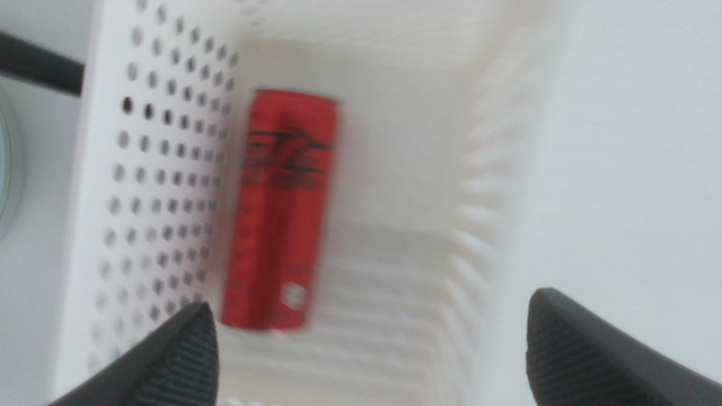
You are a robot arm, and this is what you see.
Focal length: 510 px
Operator: To find the dustbin in a copy of this photo rotated 180 degrees, should you look on the right or left?
A) right
B) left
Robot: A
Operator: If this photo were flipped horizontally, would the dustbin appear on the right or left side of the gripper?
A) left
B) right
Robot: B
